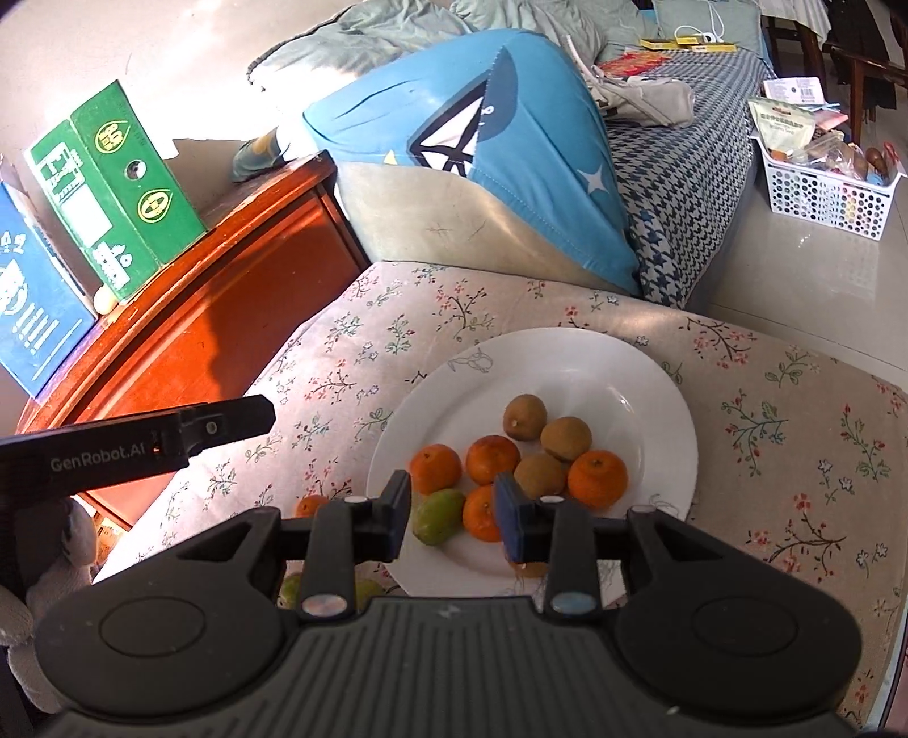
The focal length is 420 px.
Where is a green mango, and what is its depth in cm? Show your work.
Position in the image: (436, 515)
Edges: (434, 546), (440, 490)
Span in pixels = sqrt((440 - 434)^2 + (546 - 490)^2) = 56 px
Physical span ≈ 3.2 cm
Depth = focal length * physical span / span in pixels = 420 * 3.2 / 56 = 24.0 cm
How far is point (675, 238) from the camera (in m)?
0.38
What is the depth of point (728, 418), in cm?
21.6
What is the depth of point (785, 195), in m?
0.74
